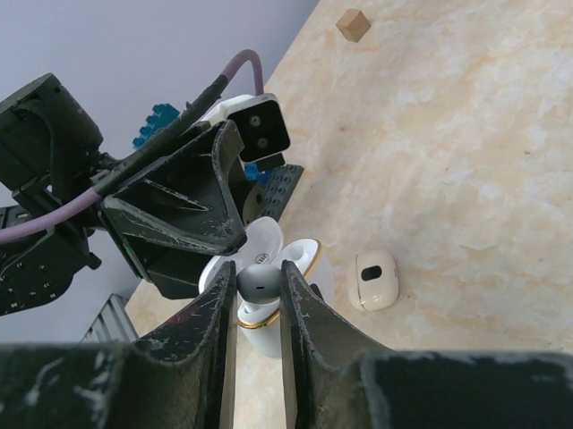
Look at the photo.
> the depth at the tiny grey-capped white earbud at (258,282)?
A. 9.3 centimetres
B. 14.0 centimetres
B.
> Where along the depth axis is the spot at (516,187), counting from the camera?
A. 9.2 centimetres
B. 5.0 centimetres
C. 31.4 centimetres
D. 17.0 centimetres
C.
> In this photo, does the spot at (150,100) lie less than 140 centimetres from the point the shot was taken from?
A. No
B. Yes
B.
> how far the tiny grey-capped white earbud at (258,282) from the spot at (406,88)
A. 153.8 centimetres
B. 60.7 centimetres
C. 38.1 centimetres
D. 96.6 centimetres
C.
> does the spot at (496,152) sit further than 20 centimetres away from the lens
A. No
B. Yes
B.
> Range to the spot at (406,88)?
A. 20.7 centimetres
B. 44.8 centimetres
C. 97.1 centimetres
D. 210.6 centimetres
B.
